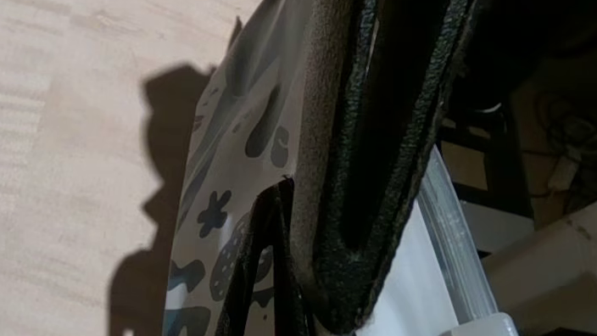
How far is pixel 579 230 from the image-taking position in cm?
34.7

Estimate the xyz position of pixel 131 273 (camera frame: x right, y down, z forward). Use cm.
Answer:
(-6.7, 4.2, 21.4)

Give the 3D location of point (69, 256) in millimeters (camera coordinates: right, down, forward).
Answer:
(-89, 34, 207)

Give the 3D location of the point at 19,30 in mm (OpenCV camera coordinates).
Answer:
(-127, -63, 249)

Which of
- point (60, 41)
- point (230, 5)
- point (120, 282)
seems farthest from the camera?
point (230, 5)

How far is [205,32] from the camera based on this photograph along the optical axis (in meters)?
0.298

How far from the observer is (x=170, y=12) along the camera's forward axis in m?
0.295

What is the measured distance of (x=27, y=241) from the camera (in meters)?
0.202

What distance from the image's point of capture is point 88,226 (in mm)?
216

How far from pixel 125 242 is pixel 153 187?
3.0cm

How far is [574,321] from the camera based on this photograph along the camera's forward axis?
37.8 centimetres

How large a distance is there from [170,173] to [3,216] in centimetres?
7.2

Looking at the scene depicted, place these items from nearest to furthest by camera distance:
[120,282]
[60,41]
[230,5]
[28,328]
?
[28,328] → [120,282] → [60,41] → [230,5]

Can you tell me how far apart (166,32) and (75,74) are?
5.6cm

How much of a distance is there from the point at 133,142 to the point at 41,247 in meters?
0.064

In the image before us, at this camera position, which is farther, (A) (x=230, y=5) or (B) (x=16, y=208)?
(A) (x=230, y=5)

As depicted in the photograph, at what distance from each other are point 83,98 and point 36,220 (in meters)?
0.064

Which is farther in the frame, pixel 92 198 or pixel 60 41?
pixel 60 41

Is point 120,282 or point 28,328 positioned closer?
point 28,328

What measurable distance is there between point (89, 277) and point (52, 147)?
6.0cm

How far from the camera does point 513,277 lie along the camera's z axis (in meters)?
0.389

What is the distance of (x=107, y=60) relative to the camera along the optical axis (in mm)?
262

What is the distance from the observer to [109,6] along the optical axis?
279 mm
